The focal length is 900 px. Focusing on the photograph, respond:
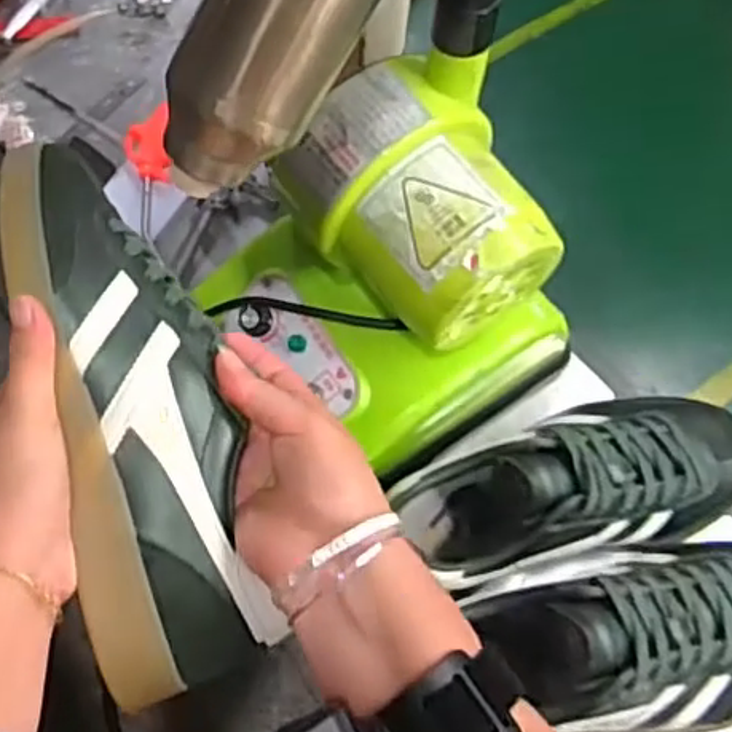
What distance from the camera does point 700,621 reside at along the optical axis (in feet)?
1.876

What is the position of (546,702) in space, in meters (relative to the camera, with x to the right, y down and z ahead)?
(0.095, 0.178, 0.570)

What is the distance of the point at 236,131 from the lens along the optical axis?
1.151 feet

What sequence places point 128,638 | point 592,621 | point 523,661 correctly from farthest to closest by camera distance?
point 523,661
point 592,621
point 128,638

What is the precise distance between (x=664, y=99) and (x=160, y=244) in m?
0.489

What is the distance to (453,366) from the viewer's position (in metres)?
0.594

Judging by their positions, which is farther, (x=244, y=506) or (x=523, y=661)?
(x=523, y=661)

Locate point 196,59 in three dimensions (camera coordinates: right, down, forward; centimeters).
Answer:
(-6.7, -12.2, 34.0)

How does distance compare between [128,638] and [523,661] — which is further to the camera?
[523,661]

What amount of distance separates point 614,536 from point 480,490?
0.270ft

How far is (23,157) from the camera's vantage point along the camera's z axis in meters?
0.430

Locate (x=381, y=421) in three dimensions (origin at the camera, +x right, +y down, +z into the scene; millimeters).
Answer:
(7, 31, 597)

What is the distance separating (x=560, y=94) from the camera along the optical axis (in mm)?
890

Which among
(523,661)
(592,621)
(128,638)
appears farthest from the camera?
(523,661)

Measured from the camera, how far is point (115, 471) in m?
0.403

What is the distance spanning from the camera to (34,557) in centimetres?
37.5

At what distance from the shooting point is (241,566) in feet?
1.359

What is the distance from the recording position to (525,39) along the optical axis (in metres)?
0.845

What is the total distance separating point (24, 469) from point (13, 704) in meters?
0.084

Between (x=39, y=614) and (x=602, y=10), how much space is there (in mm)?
757

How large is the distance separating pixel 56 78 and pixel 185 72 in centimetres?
49.8

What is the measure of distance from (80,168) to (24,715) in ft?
0.809

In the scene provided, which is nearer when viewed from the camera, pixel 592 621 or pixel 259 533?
pixel 259 533
